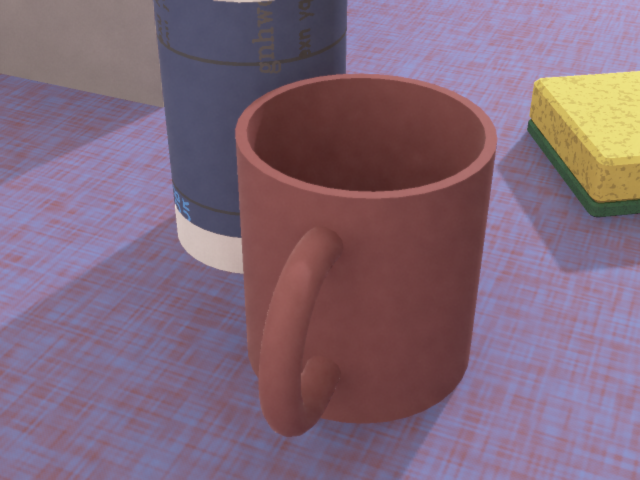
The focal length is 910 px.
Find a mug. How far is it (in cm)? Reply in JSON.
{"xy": [374, 243], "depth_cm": 22.3}
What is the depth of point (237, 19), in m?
0.263
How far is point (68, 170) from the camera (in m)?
0.373
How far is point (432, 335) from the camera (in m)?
0.246
